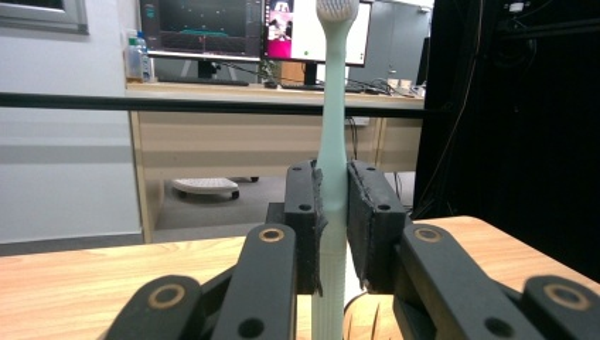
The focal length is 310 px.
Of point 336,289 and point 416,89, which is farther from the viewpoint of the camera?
point 416,89

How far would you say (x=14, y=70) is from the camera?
1.08 meters

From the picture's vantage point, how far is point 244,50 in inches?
66.41

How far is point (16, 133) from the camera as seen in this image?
1.16 metres

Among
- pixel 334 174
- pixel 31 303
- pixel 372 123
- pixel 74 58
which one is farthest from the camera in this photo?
pixel 372 123

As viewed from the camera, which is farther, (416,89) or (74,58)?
(416,89)

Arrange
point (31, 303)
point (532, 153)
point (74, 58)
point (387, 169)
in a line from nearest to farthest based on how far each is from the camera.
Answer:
1. point (31, 303)
2. point (74, 58)
3. point (532, 153)
4. point (387, 169)

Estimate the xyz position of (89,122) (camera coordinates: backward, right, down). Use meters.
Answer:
(-1.220, -0.843, -0.191)

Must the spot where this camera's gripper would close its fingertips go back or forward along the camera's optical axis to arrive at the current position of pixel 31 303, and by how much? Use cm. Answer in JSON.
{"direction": "forward", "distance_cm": 17.8}

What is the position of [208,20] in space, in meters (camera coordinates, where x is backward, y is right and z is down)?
(-1.598, -0.479, -0.783)

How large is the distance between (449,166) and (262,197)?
3.806ft

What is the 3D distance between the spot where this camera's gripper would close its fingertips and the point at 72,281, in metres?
0.35

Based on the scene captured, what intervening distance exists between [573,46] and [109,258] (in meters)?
1.46

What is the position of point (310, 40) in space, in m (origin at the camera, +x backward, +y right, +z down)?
(-1.736, 0.058, -0.735)

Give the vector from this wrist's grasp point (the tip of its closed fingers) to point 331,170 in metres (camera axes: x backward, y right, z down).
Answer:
(0.017, 0.000, -0.007)

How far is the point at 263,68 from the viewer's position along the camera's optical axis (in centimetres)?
180.3

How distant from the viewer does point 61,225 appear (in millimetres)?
1292

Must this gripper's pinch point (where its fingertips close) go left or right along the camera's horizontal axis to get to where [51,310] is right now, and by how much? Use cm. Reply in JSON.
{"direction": "left", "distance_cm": 24.1}

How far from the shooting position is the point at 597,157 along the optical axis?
101.6 centimetres

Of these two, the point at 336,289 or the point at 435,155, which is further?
the point at 435,155

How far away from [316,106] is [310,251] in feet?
3.66

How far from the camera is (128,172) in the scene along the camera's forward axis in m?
1.31

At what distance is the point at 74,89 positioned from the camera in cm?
114.0

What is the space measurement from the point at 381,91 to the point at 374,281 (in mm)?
1751

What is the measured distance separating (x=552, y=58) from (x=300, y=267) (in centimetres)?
144.6

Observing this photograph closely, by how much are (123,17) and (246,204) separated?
45.44 inches

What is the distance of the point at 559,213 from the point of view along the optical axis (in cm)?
112.4
